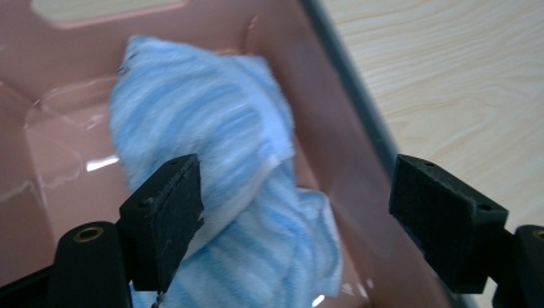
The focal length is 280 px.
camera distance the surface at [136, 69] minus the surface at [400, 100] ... -104 millimeters
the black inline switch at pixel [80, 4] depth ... black inline switch not visible
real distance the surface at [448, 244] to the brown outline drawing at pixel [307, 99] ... no brown outline drawing in this image
